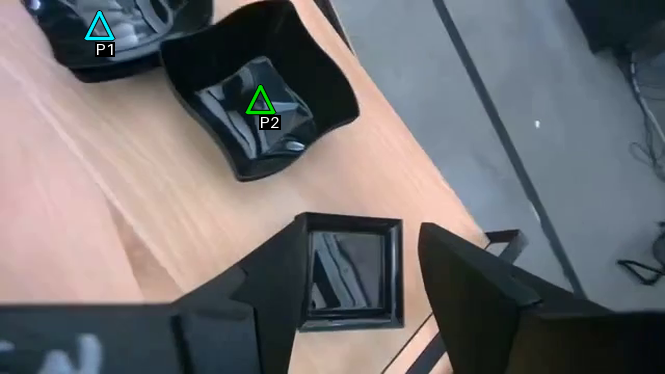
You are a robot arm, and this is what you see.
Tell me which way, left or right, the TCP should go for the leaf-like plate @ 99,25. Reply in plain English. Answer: Should be left.
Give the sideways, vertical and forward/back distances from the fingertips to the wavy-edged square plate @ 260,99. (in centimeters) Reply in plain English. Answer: It needs 5.5 cm to the left, 3.2 cm up and 11.5 cm forward.
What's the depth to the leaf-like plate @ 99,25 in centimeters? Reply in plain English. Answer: Looks like 17.1 cm.
